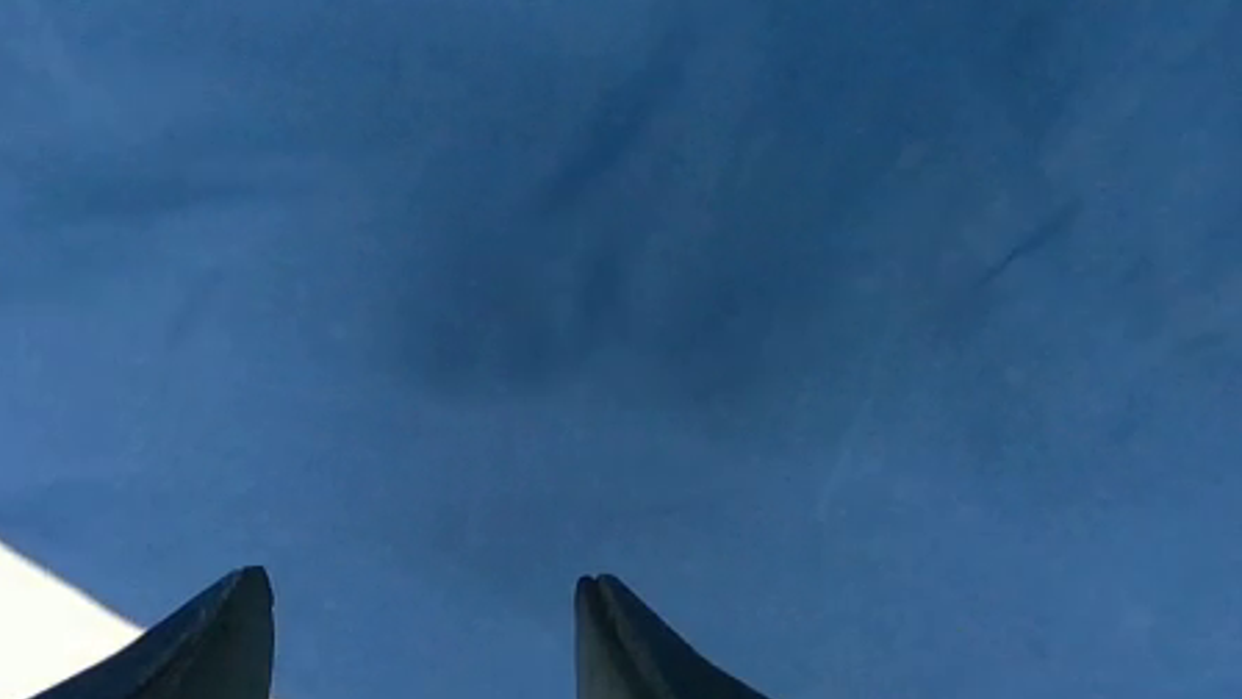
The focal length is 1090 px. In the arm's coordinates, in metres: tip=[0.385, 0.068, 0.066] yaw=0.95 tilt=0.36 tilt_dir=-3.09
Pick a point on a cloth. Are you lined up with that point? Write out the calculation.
Cloth: pixel (553, 151)
Where the gripper would land: (500, 413)
Error right in the picture ≈ 0.007 m
Error up in the picture ≈ 0.047 m
Picture right, in the arm's axes = (cos(yaw), sin(yaw)) = (cos(0.95), sin(0.95)) = (0.582, 0.813)
Picture up, in the arm's axes = (-sin(yaw), cos(yaw)) = (-0.813, 0.582)
Move = error right × picture right + error up × picture up = 0.007 × (0.582, 0.813) + 0.047 × (-0.813, 0.582) = (-0.034, 0.033) m
New position = tip + move = (0.385, 0.068) + (-0.034, 0.033) = (0.351, 0.101) m
Distance to move = √((-0.034)² + 0.033²) = 0.047 m
Lined up (within 0.02 m)? 0.047 ≥ 0.02, so no
